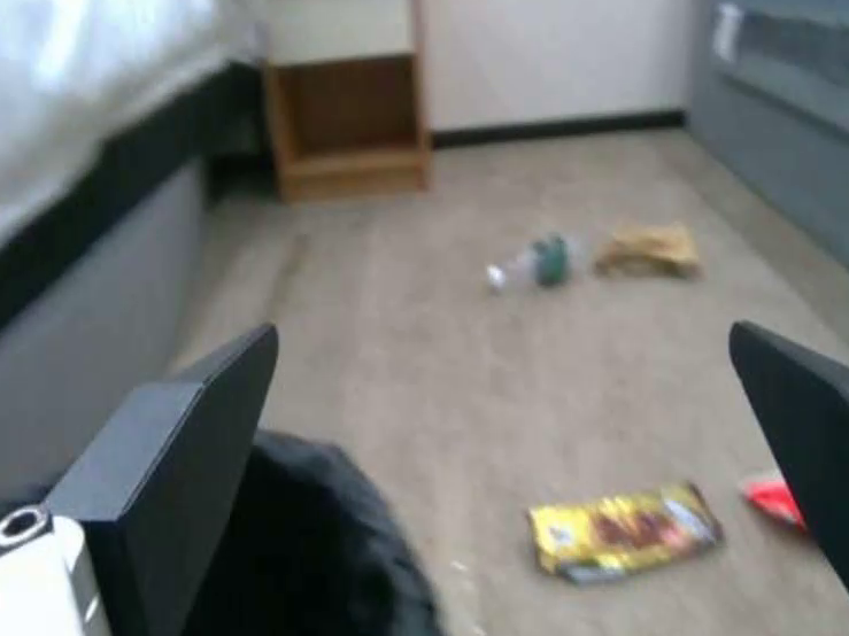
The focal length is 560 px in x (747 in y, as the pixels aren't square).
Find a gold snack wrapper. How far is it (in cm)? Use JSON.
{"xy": [623, 530], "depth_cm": 61.3}
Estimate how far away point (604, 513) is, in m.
0.628
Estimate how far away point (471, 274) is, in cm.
113.9
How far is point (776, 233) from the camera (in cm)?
117.9
